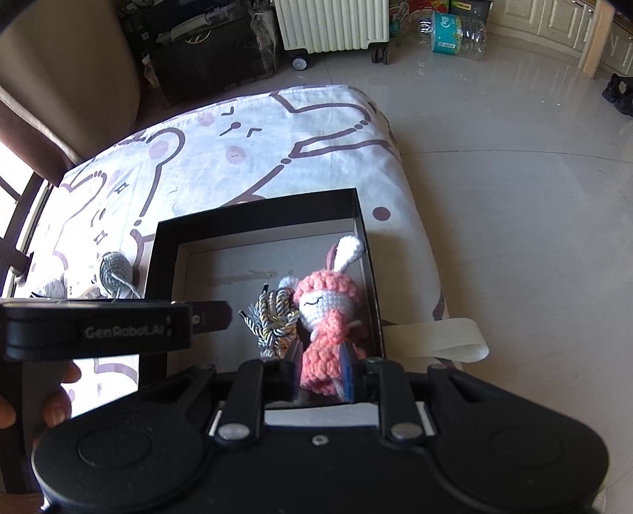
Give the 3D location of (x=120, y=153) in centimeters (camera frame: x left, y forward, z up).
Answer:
(39.9, 44.7, 24.1)

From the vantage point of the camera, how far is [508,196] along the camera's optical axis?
514 millimetres

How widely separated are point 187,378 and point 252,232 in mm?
229

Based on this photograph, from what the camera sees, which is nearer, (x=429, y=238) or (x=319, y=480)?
(x=319, y=480)

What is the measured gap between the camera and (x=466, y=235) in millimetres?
487

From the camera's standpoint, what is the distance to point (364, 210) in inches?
12.78

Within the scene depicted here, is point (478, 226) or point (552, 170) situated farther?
point (552, 170)

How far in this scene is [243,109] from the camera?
0.43 meters

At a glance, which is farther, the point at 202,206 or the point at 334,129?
the point at 334,129

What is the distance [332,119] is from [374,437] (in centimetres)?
43.5

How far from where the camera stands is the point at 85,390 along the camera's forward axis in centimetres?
26.2

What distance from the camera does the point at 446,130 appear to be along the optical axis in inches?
24.01

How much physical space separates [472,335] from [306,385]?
157 millimetres

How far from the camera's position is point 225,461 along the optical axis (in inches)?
1.84

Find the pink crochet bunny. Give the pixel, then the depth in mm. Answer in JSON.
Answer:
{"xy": [328, 316], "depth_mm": 214}

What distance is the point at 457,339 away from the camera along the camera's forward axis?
242 mm

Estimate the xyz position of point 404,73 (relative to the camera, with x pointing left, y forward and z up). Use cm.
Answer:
(-26.0, 74.2, 63.2)

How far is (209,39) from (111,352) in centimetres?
93.3

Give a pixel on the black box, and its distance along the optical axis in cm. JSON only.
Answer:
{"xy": [253, 222], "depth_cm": 28.0}
